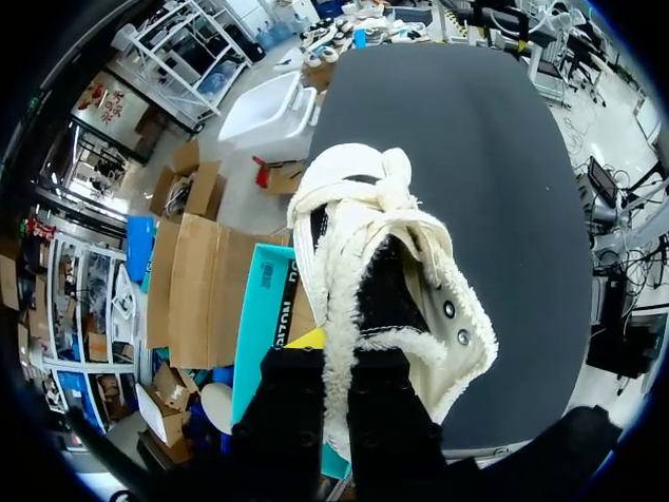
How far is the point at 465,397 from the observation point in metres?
0.289

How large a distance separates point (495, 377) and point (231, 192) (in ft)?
6.529

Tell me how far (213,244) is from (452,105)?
775mm

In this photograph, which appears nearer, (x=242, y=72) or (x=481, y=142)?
(x=481, y=142)

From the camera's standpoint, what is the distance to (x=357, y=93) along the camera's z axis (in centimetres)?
52.2

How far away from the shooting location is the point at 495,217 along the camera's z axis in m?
0.339

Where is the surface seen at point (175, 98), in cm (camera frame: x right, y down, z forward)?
(-204.9, -193.6, 179.3)

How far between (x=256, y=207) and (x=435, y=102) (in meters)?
1.389

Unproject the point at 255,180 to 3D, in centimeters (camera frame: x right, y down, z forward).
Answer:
(-61.8, -54.8, 161.5)

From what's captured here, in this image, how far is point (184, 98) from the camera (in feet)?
6.178

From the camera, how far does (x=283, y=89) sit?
764 mm

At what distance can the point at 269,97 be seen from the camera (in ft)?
2.681

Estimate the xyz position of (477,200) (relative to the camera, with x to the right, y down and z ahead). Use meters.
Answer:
(0.275, -0.095, 0.358)

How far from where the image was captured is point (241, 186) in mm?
1675

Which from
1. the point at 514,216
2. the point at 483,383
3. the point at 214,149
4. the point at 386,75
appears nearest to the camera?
the point at 483,383

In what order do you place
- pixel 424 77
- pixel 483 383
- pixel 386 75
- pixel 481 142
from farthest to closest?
pixel 386 75 > pixel 424 77 > pixel 481 142 > pixel 483 383

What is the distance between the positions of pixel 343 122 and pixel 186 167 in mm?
1731

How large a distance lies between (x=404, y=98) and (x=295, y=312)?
58.6 cm

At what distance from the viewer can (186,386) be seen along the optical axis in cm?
99.4

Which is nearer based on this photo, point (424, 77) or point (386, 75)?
point (424, 77)

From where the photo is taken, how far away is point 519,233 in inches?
12.35

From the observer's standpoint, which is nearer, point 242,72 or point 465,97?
point 465,97

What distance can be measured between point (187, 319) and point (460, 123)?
886 millimetres
